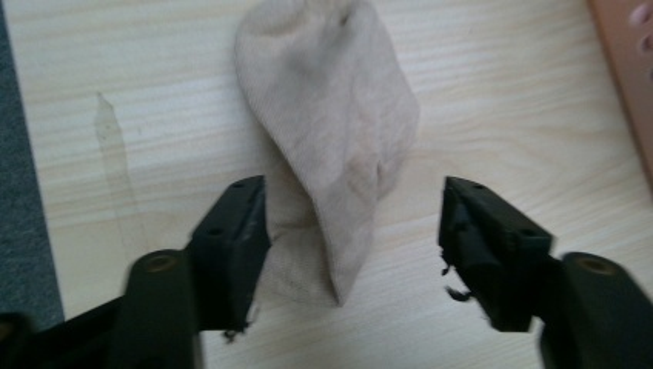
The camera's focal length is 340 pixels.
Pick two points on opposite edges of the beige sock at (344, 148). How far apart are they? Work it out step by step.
Actual size ~ 7.2 cm
Endpoints: (267, 157), (413, 140)
Apparent size = sqrt((413 - 267)**2 + (157 - 140)**2) = 147 px
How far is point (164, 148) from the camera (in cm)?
14.9
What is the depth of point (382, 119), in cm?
15.5
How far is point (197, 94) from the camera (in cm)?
15.3
